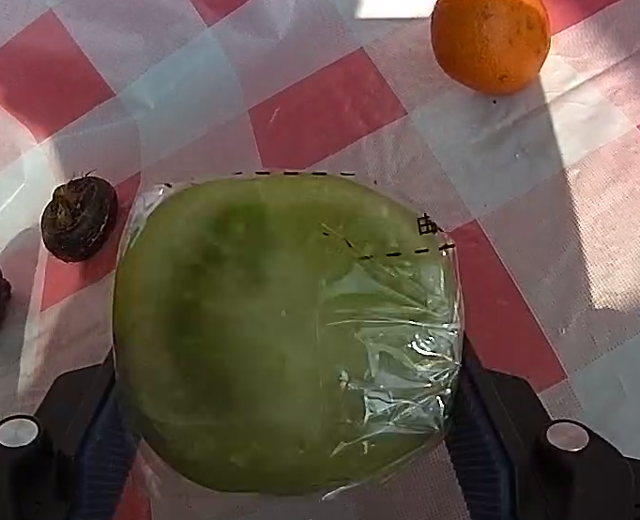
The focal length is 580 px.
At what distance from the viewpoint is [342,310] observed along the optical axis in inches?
3.74

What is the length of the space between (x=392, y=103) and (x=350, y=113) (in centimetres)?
1.7

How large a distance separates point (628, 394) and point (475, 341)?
4.1 cm

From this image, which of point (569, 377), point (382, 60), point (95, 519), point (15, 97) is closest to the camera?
point (95, 519)

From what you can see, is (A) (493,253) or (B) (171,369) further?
(A) (493,253)

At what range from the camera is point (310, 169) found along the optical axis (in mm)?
205

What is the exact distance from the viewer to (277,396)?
9.0 cm

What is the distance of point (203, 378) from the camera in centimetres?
9.1

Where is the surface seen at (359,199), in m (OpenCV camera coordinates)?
(0.007, -0.011, 0.103)

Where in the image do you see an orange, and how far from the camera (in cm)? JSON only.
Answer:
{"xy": [492, 27], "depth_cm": 16.1}

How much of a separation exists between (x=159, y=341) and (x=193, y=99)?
19.5 cm

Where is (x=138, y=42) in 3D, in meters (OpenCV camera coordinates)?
(-0.088, -0.103, 0.255)

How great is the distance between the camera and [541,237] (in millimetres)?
147

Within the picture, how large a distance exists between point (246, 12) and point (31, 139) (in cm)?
13.3

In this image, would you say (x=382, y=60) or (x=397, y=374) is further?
(x=382, y=60)

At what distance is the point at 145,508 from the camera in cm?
15.1

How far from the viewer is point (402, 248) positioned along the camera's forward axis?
0.10m

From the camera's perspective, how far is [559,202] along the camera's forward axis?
0.15m
